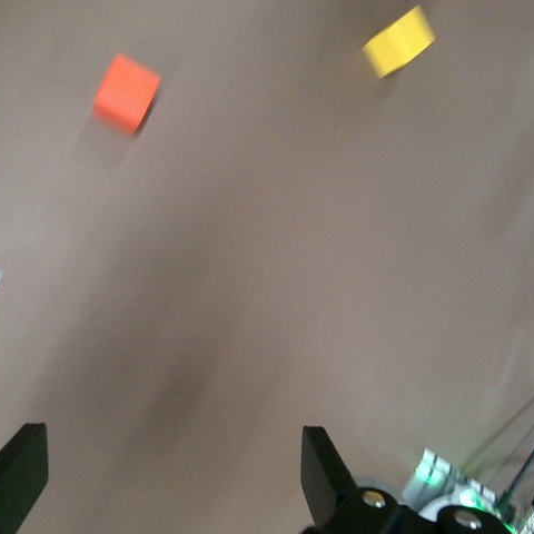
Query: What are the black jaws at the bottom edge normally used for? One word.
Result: Gripping
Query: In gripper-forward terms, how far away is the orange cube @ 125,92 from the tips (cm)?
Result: 29.3
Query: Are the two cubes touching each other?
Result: No, they're apart.
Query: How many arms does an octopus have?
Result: An octopus has eight arms.
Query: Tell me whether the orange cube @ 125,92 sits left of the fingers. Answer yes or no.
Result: yes
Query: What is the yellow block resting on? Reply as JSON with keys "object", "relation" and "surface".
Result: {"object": "yellow block", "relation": "on", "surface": "plain greyish-brown surface"}
